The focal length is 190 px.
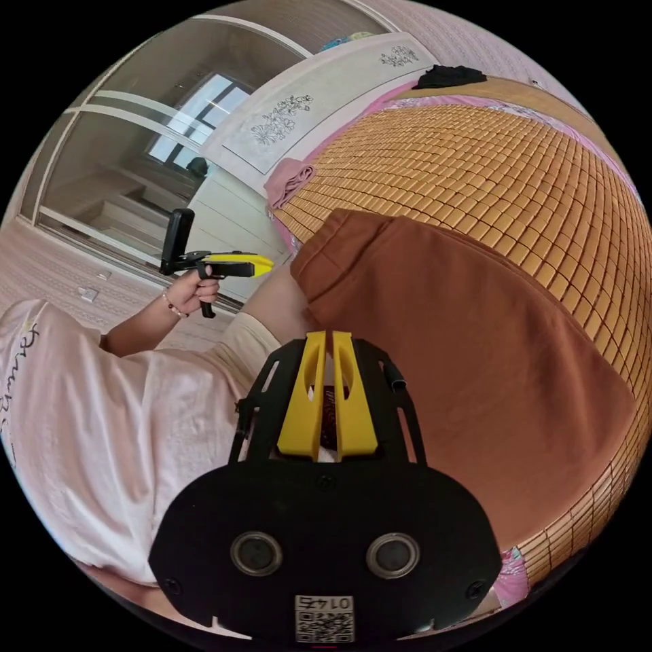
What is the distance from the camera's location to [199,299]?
11.82 inches

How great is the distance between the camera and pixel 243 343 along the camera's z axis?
290mm

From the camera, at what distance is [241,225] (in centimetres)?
125.1

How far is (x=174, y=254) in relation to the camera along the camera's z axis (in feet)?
0.788

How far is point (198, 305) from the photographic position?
0.310 metres

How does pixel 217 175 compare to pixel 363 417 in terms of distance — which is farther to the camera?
pixel 217 175

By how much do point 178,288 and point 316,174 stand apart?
0.728 metres

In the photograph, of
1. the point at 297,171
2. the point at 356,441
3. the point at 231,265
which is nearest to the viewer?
the point at 356,441

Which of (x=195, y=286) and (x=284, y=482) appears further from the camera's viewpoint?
(x=195, y=286)

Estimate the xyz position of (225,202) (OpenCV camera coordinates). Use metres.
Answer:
(-0.704, -0.913, 1.070)

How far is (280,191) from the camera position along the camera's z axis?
710 millimetres

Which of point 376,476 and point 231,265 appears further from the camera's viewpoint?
point 231,265

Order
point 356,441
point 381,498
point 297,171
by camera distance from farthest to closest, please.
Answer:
point 297,171, point 356,441, point 381,498

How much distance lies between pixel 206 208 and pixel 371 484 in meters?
1.602

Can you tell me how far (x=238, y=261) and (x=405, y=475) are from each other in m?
0.305

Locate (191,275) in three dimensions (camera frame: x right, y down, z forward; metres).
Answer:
(-0.226, -0.095, 0.271)

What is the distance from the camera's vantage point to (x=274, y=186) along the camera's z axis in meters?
0.752

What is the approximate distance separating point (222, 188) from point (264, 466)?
1542mm

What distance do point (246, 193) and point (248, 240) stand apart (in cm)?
38.1

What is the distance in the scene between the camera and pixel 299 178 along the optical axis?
25.90 inches

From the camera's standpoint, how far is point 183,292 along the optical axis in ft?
0.907

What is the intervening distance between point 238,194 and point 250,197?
93 mm

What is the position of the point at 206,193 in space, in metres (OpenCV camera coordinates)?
(-0.814, -0.951, 0.960)
